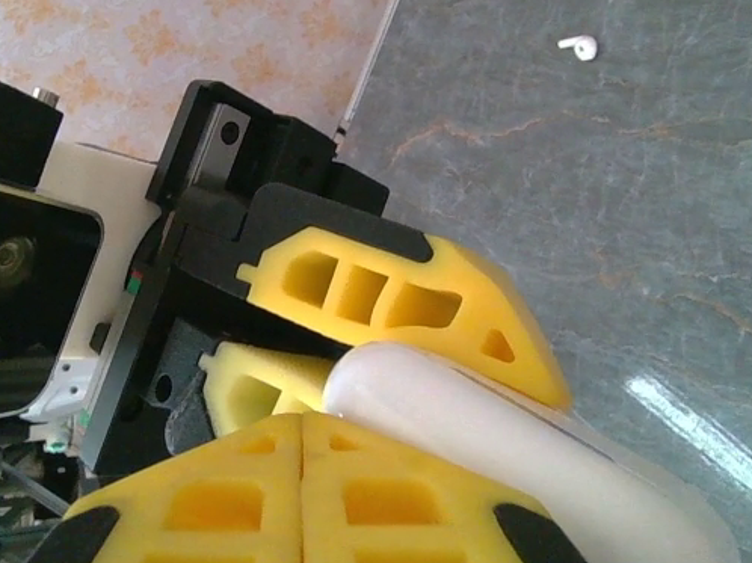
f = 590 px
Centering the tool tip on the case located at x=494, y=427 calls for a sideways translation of 0.03 m right.
